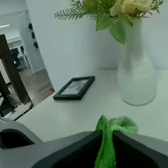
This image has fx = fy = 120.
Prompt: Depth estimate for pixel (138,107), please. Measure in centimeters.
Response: 26.3 centimeters.

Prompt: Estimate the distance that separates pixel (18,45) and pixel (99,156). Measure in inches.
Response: 211.8 inches.

